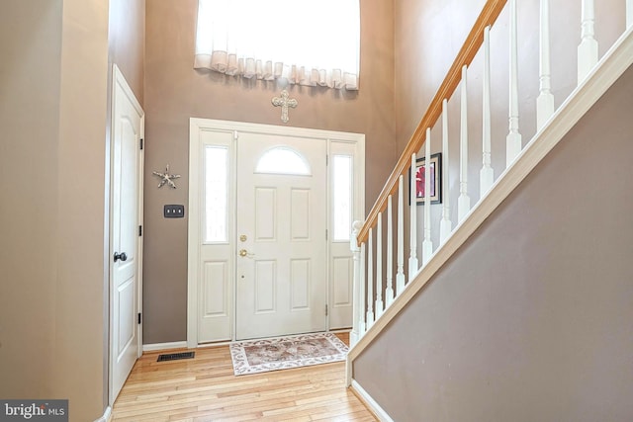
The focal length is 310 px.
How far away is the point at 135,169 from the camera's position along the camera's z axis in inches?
103

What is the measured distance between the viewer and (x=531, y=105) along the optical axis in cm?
200

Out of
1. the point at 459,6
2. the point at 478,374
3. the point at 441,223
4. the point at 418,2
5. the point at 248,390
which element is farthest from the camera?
the point at 418,2

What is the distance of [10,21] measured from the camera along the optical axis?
162 centimetres

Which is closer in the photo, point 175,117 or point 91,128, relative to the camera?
point 91,128

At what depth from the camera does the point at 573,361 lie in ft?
2.97

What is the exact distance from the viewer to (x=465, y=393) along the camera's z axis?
1287mm

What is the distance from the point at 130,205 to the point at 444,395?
7.96 feet

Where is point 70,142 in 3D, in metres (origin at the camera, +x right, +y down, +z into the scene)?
(-1.32, -0.37, 1.68)

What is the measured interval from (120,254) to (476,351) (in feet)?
7.07

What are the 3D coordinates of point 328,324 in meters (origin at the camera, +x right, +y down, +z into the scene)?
(0.13, 1.22, 3.34)

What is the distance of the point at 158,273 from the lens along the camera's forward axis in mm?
2875

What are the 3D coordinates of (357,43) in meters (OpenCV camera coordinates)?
(0.46, -1.86, 3.47)

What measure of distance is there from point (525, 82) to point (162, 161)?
2962 mm

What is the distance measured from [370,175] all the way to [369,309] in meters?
1.78

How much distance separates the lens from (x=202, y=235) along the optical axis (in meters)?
3.00

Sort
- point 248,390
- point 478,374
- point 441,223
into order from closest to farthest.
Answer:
point 478,374
point 441,223
point 248,390

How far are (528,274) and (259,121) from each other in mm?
2752

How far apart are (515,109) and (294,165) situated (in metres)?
2.37

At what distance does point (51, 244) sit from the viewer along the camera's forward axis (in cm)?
165

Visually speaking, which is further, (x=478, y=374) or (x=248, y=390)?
(x=248, y=390)

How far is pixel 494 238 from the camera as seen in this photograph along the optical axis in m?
1.16
